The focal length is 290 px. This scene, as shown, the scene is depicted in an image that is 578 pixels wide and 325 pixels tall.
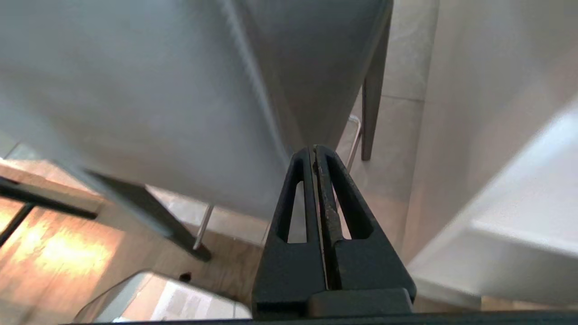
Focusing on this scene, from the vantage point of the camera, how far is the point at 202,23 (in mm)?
107

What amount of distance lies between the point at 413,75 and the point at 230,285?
34.42 inches

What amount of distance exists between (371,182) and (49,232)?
1.037 metres

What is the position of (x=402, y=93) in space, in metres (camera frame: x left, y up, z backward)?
(-0.367, 0.237, -0.952)

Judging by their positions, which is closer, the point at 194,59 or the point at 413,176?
the point at 194,59

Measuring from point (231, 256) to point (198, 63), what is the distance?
0.750 metres

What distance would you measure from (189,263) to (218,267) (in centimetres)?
8.8

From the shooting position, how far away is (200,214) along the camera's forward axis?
0.882 m

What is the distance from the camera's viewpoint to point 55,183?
3.343 feet

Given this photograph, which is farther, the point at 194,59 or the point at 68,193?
the point at 68,193

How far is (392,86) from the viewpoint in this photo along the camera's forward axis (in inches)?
38.24

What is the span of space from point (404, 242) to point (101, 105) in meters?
0.707

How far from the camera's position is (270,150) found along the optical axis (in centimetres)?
16.1

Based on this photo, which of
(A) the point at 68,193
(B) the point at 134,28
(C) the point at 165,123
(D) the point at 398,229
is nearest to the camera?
(B) the point at 134,28

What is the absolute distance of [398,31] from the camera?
3.496ft

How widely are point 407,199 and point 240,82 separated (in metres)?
0.762

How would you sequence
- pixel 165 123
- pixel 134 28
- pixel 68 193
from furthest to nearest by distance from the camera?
pixel 68 193 → pixel 165 123 → pixel 134 28

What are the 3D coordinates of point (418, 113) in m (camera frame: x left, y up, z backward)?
(-0.401, 0.162, -0.909)

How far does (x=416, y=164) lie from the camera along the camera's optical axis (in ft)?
2.632

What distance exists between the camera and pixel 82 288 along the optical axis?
2.694ft

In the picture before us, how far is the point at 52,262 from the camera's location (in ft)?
2.874

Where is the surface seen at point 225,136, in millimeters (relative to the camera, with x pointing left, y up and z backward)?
(37, 16, -162)

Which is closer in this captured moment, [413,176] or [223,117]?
[223,117]
